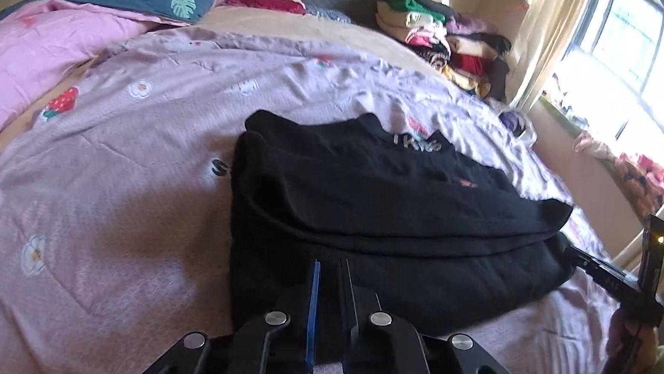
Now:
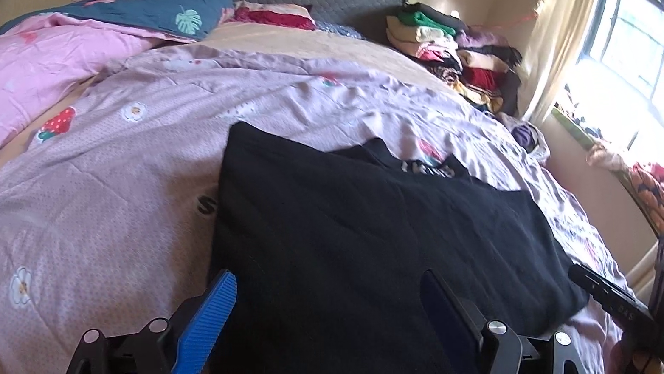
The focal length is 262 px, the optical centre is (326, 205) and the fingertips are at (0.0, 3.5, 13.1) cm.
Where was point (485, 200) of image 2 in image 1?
[471, 176]
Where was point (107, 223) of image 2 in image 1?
[124, 186]
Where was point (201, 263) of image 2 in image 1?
[221, 216]
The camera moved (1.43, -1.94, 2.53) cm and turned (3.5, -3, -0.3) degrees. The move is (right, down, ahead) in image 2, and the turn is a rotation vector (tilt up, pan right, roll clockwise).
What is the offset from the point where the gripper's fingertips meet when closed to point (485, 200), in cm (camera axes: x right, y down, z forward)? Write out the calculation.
In image 1: (471, 176)
Lens distortion: too large to triangulate
Depth: about 27.4 cm
Right of the camera: about 19.2 cm
Down from the camera: about -0.5 cm
Offset = (right, down, depth) - fingertips = (19.2, -0.5, 27.4) - (0.0, 3.5, 13.1) = (19.2, -4.0, 14.3) cm
Would closing now pinch that exact spot? no
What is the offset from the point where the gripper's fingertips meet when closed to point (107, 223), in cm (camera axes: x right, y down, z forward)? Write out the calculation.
In image 1: (124, 186)
Lens distortion: too large to triangulate
Depth: about 14.9 cm
Right of the camera: about -16.9 cm
Down from the camera: about 1.4 cm
Offset = (right, down, depth) - fingertips = (-16.9, 1.4, 14.9) - (0.0, 3.5, 13.1) = (-16.9, -2.1, 1.8) cm
Would closing now pinch that exact spot? no
